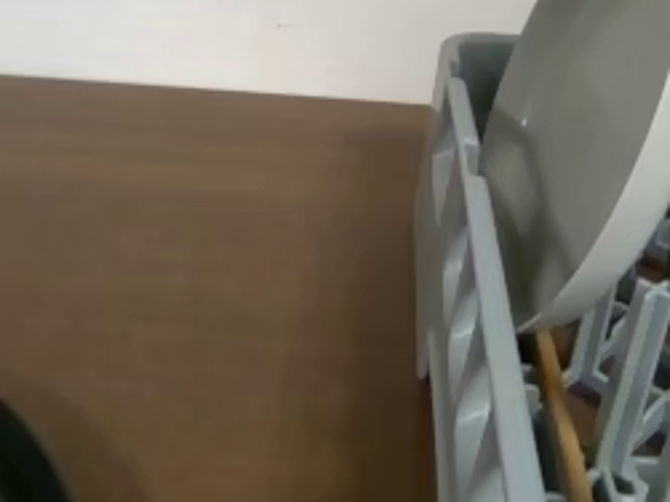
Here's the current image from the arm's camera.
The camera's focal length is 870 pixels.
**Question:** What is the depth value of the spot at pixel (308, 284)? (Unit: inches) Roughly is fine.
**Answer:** 17 in or so.

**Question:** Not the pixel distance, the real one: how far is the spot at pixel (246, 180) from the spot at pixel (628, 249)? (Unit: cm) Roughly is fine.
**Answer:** Estimated: 29 cm.

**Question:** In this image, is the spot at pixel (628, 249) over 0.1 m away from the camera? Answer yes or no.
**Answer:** yes

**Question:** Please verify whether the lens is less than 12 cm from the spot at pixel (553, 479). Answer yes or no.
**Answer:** no

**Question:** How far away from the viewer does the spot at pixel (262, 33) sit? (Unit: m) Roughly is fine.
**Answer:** That's 0.60 m.

